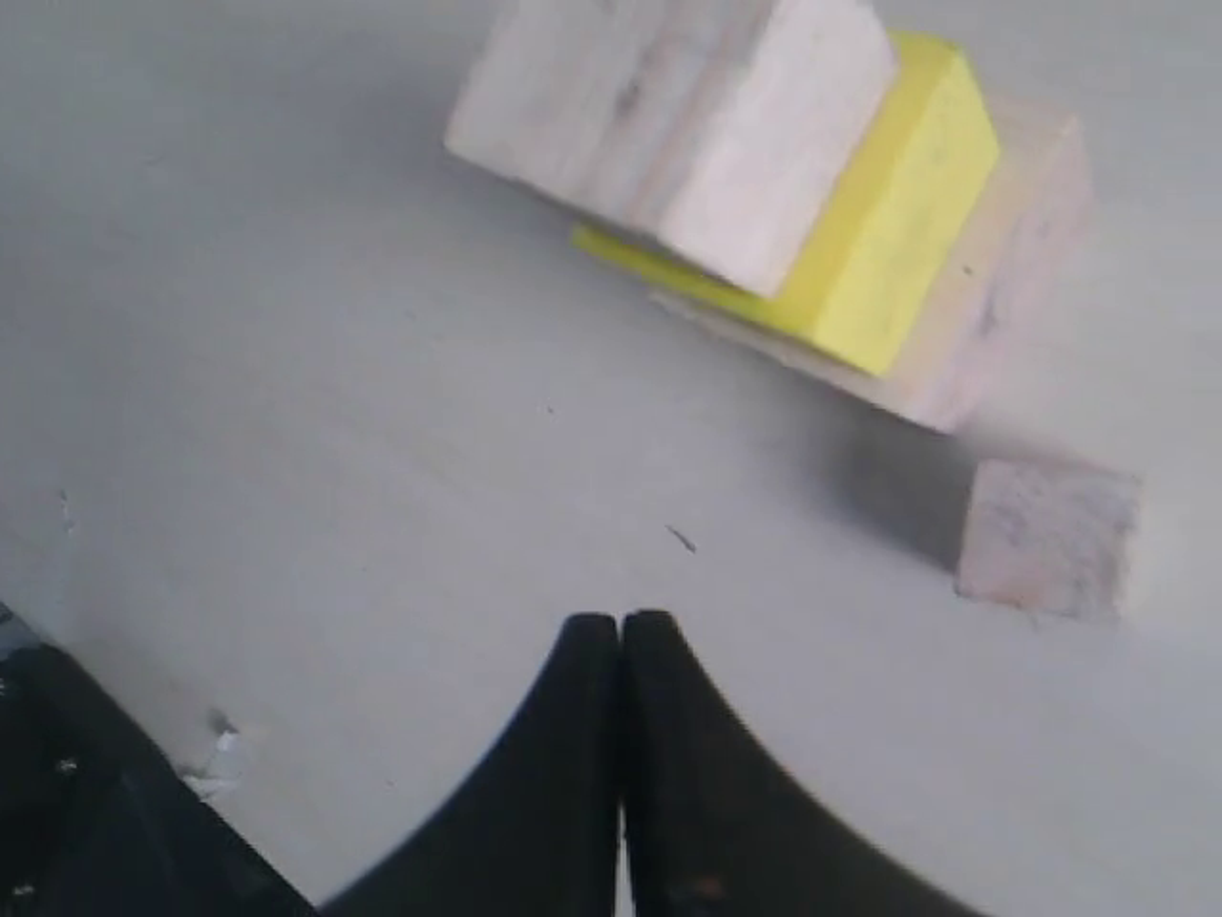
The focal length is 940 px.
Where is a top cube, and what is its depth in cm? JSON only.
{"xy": [701, 125], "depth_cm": 13.7}
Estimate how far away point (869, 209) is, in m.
0.173
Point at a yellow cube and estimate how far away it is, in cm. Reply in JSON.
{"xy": [905, 195], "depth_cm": 18.2}
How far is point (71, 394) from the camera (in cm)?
53.2
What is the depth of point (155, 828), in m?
0.442
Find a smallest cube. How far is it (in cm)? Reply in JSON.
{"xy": [1051, 530], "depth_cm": 24.1}
